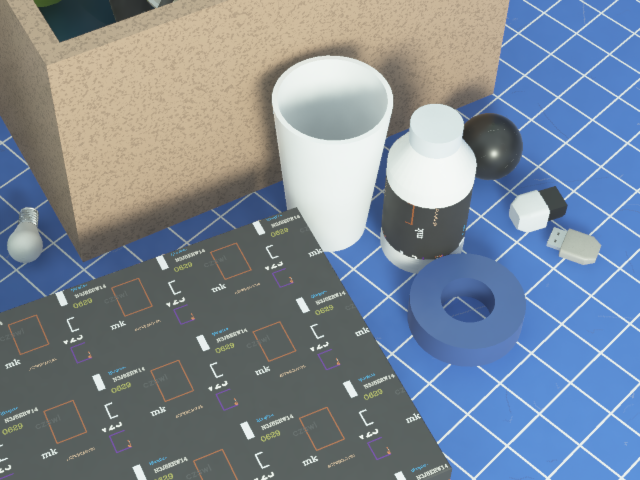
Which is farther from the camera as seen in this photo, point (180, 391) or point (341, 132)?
point (341, 132)

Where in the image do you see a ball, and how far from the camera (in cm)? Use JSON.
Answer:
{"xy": [493, 145], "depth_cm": 87.6}

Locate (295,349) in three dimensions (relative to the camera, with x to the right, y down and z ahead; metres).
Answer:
(-0.013, 0.059, 0.763)

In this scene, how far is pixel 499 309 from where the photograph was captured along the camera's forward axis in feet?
2.70

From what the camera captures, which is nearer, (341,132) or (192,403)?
(192,403)

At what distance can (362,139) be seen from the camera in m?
0.78

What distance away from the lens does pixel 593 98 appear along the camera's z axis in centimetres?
95.5

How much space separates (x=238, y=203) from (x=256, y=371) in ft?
0.55

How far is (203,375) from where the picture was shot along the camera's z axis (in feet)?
2.47

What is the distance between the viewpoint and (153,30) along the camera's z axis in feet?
2.45

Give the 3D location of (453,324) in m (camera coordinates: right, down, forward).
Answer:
(0.077, 0.049, 0.817)

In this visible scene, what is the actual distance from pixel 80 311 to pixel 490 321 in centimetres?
23.5

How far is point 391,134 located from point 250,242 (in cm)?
16.6

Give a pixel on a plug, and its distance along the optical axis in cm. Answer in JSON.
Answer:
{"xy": [574, 245], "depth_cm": 86.9}

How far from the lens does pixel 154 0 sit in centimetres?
89.0

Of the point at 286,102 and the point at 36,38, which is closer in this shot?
the point at 36,38

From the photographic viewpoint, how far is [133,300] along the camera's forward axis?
780 millimetres

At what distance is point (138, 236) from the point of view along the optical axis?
2.857 ft

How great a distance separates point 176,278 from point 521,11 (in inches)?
14.20
